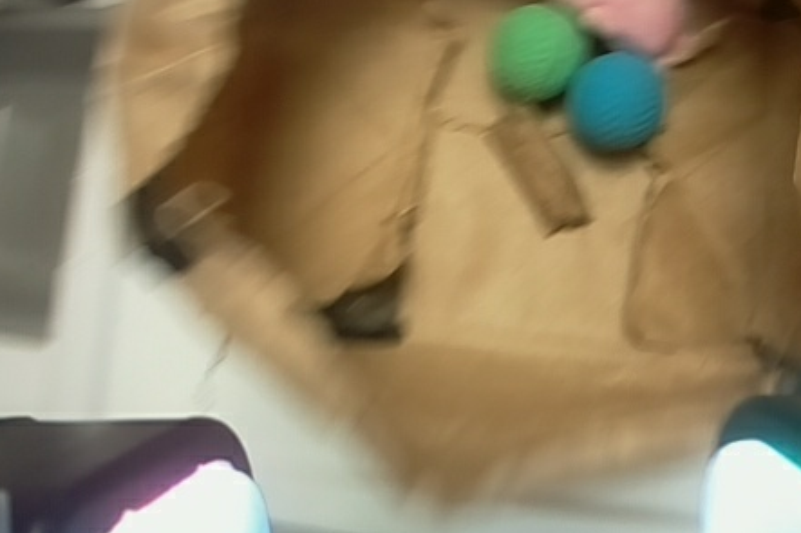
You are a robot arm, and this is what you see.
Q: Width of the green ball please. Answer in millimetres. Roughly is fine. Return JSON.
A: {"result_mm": 36}
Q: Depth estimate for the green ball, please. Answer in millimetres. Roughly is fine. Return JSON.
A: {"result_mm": 239}
